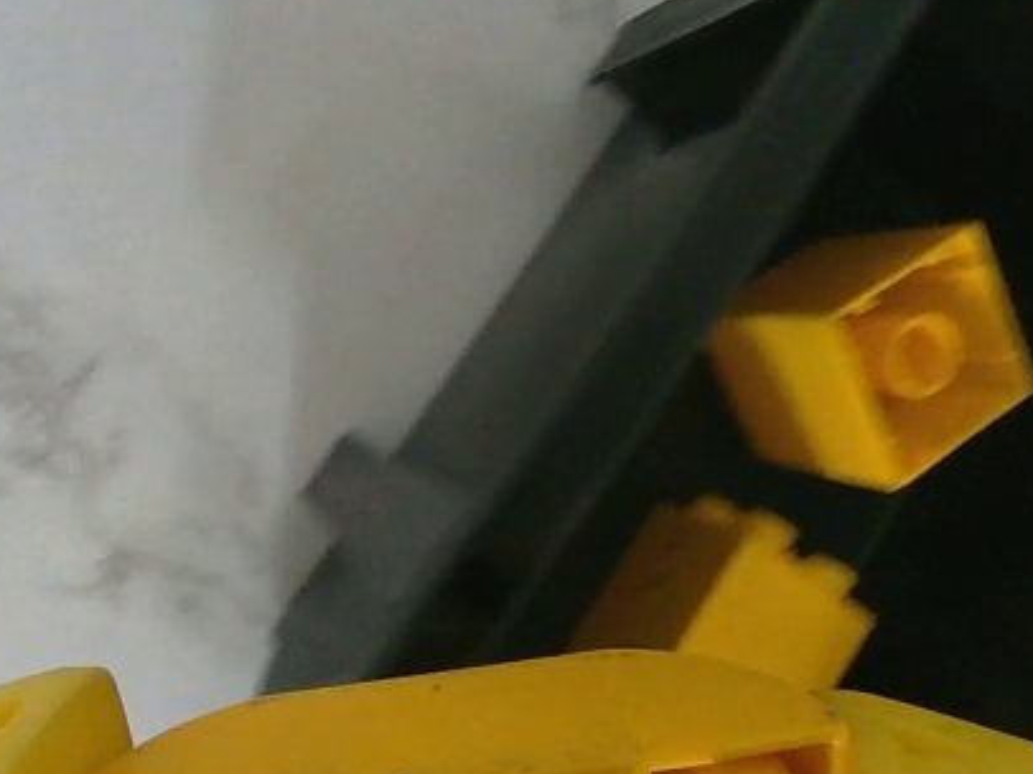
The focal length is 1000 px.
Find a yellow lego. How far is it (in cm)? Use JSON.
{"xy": [873, 350], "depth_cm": 15.8}
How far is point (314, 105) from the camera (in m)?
0.17
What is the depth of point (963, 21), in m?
0.16
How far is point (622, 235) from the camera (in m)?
0.14
